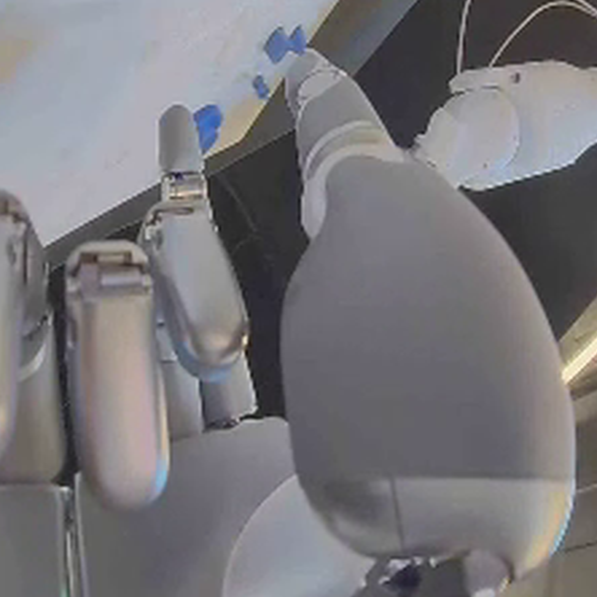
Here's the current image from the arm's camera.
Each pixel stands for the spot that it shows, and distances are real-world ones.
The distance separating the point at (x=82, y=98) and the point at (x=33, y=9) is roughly 3 in.
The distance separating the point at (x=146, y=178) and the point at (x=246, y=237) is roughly 26 in.
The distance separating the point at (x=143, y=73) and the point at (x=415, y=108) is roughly 28 in.
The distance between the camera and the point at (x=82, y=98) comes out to 7 in.
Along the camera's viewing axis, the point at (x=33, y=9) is 4 in out.
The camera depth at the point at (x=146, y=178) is 14 in.
